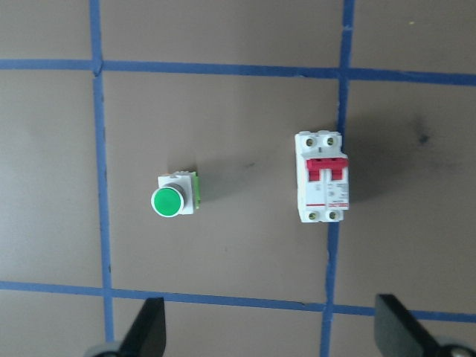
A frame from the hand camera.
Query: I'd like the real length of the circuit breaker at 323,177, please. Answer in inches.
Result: Around 3.2 inches
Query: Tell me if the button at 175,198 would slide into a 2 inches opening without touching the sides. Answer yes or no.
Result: Yes
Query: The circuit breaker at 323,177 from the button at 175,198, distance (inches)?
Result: Around 5.0 inches
